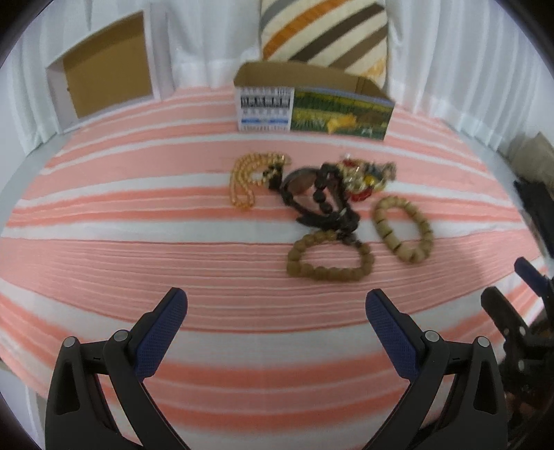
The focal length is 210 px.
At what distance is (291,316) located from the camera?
0.507 ft

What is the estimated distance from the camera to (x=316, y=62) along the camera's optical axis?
0.434 m

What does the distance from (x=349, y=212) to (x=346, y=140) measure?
0.196 metres

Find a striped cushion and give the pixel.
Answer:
(325, 31)

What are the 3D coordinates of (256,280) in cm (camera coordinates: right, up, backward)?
(-1.5, -4.2, -17.2)

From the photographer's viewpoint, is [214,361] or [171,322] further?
[214,361]

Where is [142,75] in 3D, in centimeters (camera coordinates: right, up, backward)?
(-40.7, 47.2, -43.1)

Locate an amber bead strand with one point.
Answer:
(244,180)

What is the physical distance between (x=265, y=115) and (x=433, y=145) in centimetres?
42.2

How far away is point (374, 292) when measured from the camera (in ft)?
0.325

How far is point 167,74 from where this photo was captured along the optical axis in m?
0.444

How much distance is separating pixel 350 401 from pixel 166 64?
76.4cm

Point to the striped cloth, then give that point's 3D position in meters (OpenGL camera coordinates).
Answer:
[138,262], at (-0.130, -0.032, -0.172)

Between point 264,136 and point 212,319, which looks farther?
point 264,136

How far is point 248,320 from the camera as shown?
0.494 ft

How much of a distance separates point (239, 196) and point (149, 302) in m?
0.143

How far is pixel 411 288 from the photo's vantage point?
17.1cm

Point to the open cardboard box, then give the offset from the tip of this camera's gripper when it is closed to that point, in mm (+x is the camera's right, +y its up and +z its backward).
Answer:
(311,107), offset (58, 228, -166)

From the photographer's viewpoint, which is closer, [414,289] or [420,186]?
[414,289]

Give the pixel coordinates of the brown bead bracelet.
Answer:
[329, 256]

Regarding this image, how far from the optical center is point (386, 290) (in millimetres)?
170

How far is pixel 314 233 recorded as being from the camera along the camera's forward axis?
0.663ft
